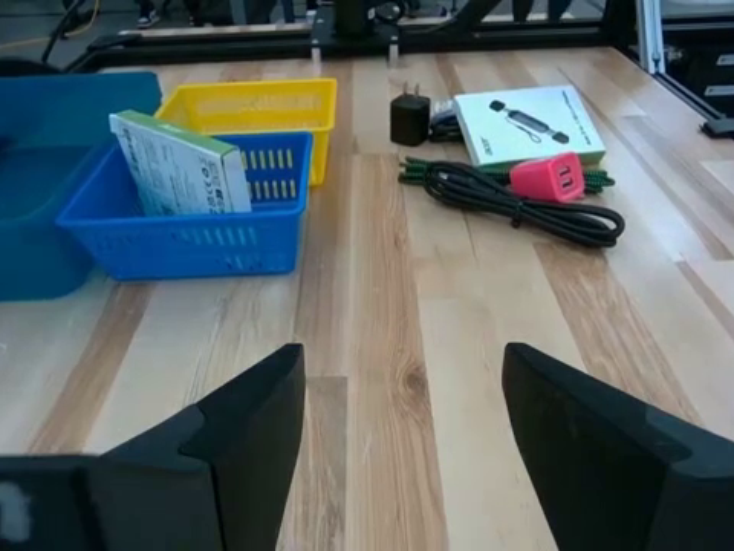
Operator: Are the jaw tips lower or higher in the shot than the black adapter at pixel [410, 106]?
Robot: Lower.
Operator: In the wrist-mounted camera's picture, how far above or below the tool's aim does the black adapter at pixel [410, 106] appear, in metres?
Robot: 0.050 m up.
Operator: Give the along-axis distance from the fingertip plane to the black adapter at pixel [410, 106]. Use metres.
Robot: Approximately 0.393 m.
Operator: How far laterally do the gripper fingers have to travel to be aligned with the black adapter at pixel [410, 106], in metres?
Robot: 0.031 m right.
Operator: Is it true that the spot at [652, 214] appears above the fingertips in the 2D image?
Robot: Yes.
